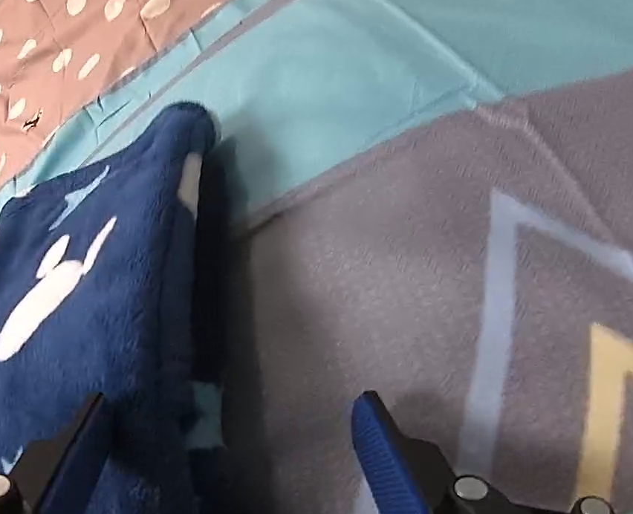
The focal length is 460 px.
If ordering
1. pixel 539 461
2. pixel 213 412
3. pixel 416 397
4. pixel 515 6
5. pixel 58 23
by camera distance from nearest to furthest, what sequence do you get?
pixel 539 461
pixel 416 397
pixel 213 412
pixel 515 6
pixel 58 23

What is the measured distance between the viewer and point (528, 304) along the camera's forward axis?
0.136 m

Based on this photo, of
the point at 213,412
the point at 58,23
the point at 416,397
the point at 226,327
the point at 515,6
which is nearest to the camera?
the point at 416,397

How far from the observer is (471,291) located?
0.148 m

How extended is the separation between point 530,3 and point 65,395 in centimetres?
33.1

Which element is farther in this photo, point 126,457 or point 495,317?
point 495,317

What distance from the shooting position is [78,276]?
183mm

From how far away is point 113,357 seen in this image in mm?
134

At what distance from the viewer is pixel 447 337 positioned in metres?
0.143

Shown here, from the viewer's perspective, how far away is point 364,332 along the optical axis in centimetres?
15.8

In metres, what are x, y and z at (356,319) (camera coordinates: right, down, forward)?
(0.015, 0.022, 0.163)

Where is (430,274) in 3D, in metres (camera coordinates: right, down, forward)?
(0.040, 0.006, 0.159)

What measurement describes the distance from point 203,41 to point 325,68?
533 millimetres

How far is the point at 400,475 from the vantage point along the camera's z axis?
8.6 cm

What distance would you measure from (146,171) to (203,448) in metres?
0.136

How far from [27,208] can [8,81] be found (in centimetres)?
107.2

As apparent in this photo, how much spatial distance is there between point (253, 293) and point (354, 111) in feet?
0.363

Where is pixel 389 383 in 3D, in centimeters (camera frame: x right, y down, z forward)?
(2.4, 4.0, 14.3)

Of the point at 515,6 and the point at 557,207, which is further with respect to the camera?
the point at 515,6

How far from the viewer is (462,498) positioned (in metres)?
0.076

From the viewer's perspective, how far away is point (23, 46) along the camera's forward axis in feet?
3.256

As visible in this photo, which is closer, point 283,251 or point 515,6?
point 283,251
